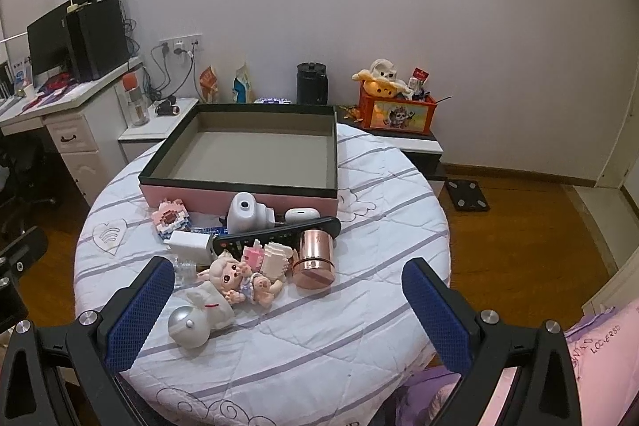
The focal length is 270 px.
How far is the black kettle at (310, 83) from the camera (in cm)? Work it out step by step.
Physical size ≈ 14.1 cm
Edges: (296, 83), (328, 83)
Size in pixels = 328 - 296 = 32 px
Distance from the camera = focal length * physical size / size in pixels = 270 * 14.1 / 32 = 119.0 cm
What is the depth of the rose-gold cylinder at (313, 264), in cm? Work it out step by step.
Physical size ≈ 6.7 cm
Edges: (313, 229), (313, 289)
Size in pixels = 289 - 229 = 60 px
Distance from the camera = focal length * physical size / size in pixels = 270 * 6.7 / 60 = 30.1 cm
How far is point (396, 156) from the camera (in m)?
0.467
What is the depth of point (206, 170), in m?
0.447
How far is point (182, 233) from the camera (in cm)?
30.9
